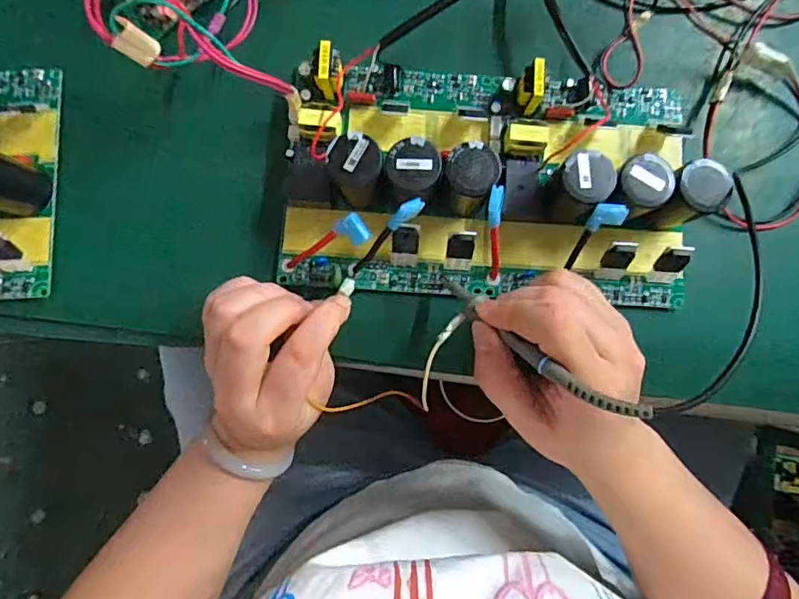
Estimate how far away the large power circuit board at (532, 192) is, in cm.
30.0
